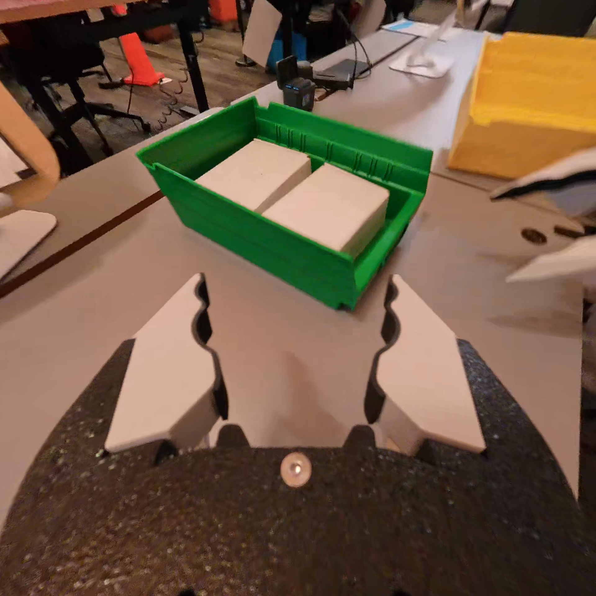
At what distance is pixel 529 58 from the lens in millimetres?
493

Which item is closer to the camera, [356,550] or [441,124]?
[356,550]

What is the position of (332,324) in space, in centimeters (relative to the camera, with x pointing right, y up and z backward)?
(3.9, -3.0, -28.3)

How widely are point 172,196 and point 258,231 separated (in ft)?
0.479

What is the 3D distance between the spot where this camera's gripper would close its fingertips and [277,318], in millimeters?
141

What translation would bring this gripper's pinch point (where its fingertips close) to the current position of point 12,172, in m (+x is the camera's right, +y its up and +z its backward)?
(-0.278, 0.108, -0.090)

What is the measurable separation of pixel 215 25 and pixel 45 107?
4.195 metres

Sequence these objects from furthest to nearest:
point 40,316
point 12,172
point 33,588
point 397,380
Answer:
point 40,316
point 12,172
point 397,380
point 33,588

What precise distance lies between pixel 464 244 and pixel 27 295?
56.8cm

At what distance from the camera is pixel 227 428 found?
0.060m

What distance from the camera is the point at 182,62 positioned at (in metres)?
2.958

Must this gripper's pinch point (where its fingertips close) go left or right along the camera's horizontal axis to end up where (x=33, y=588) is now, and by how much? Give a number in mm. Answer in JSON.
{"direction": "left", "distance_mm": 42}

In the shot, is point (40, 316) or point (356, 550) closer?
point (356, 550)

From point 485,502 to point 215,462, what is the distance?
5.4 cm

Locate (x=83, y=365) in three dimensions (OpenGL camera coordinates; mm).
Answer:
(-216, -68, -252)

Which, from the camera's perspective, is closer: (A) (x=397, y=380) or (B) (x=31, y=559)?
(B) (x=31, y=559)

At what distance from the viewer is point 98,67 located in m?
2.668

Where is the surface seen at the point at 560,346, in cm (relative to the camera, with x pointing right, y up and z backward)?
(28.6, -5.3, -27.2)

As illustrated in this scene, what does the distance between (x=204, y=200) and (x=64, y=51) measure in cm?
212.3

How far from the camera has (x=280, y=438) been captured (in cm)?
22.0

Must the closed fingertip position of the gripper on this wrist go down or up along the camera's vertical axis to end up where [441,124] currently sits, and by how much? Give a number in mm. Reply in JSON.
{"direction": "up", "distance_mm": 385}

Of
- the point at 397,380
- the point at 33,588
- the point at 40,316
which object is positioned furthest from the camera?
the point at 40,316

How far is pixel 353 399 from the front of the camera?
239 millimetres

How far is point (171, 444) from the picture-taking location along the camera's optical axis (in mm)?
60

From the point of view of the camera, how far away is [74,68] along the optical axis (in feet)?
4.974

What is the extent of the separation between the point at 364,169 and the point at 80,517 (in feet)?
1.320

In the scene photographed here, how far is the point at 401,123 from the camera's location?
22.67 inches
